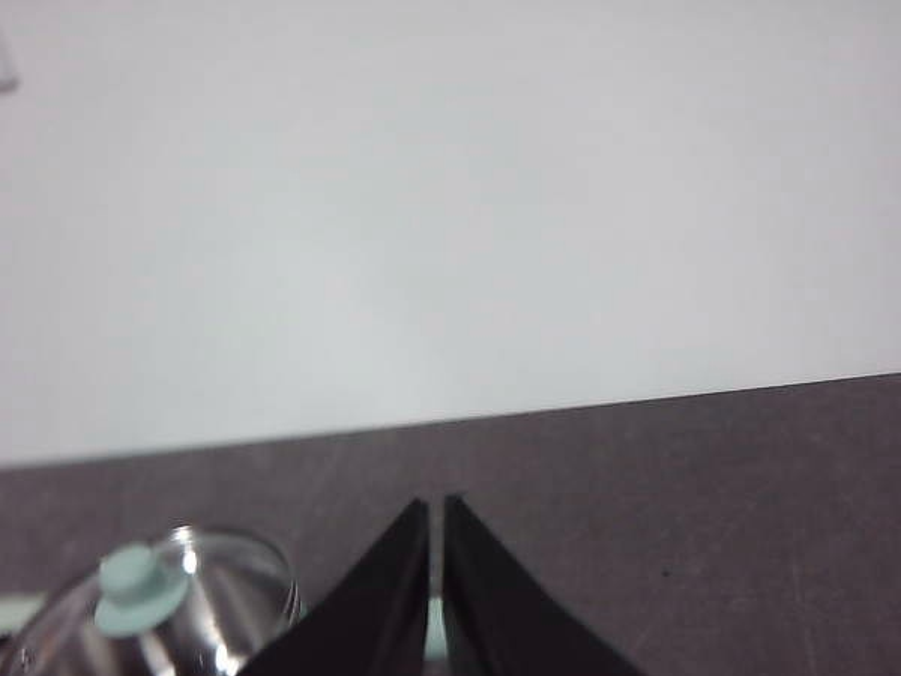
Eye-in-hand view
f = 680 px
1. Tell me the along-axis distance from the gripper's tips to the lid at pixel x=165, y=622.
20.1 cm.
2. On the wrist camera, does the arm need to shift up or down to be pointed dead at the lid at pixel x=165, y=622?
Down.
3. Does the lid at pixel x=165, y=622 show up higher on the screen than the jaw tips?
No.
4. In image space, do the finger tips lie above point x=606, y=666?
Yes.
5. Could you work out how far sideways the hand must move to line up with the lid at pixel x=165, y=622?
Left: 15.1 cm.
